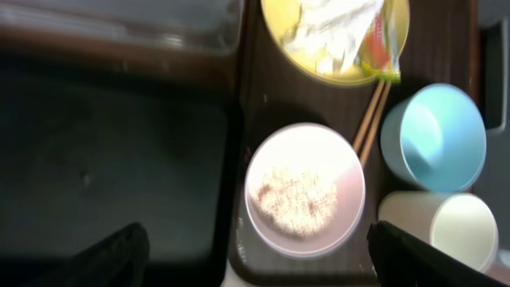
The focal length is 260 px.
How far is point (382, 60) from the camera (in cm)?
28.6
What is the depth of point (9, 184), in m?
0.218
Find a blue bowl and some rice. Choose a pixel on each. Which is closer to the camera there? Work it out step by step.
Blue bowl: pixel (433, 132), depth ≈ 32.6 cm
Rice: pixel (295, 196), depth ≈ 26.6 cm
Depths: 26.6 < 32.6
Answer: rice
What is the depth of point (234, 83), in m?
0.273
